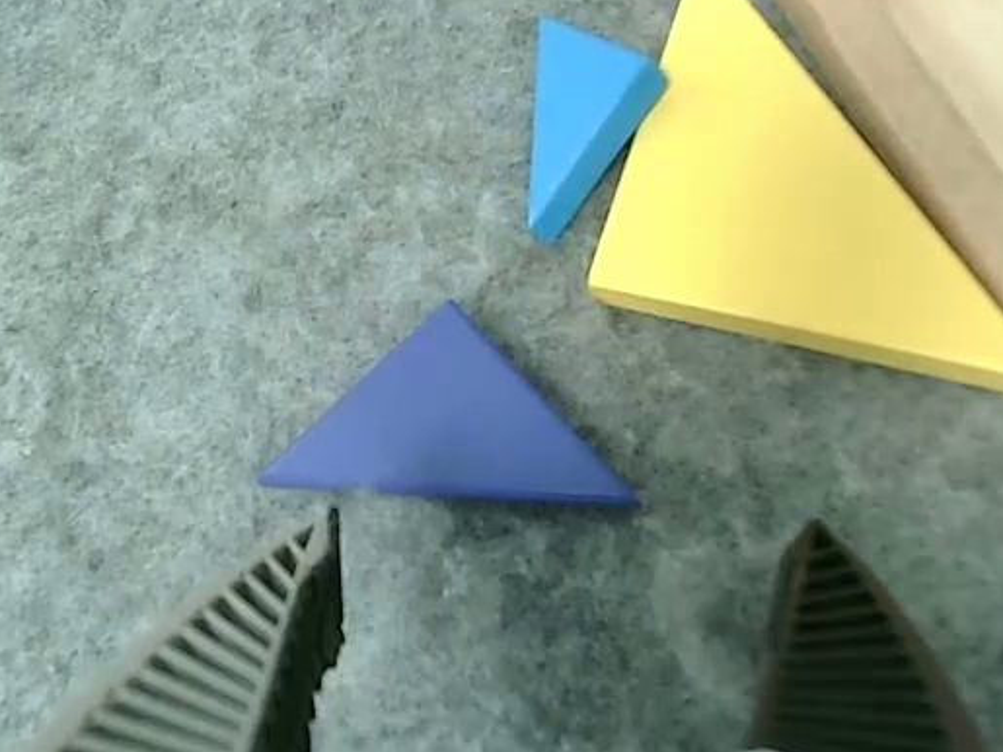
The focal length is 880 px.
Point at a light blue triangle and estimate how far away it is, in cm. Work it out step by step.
Pixel: (581, 110)
Opposite edges: (532, 128), (633, 134)
Size in pixels = sqrt((633 - 532)^2 + (134 - 128)^2) = 101 px
Real size: about 1.8 cm
Depth = focal length * real size / size in pixels = 880 * 1.8 / 101 = 15.7 cm
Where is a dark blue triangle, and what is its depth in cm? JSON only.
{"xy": [448, 427], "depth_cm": 14.8}
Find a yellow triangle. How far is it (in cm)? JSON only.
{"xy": [785, 226], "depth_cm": 14.4}
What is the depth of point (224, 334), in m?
0.180
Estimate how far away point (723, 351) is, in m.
0.148
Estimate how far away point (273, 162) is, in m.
0.188
